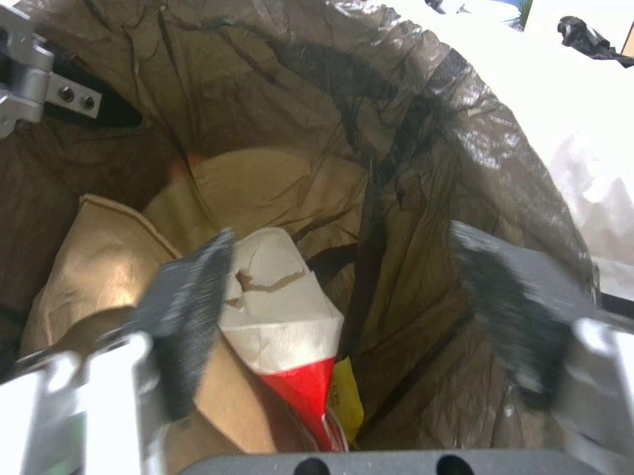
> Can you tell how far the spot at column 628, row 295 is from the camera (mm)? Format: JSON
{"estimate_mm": 439}
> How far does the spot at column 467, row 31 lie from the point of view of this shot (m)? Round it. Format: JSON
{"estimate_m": 0.49}
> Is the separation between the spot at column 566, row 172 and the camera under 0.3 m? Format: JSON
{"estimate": false}
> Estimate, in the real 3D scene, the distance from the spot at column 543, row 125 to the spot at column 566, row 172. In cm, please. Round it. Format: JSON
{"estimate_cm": 6}
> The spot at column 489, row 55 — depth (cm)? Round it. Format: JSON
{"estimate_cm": 47}
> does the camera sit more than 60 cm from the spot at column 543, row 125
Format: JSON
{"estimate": false}
